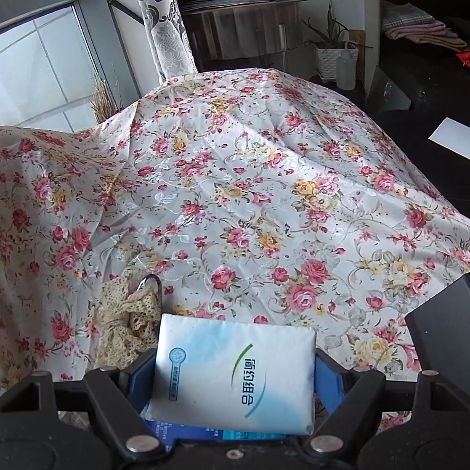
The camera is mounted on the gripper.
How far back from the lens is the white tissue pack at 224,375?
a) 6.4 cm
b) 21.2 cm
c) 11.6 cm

c)

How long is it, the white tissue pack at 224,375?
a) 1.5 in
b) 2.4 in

b)

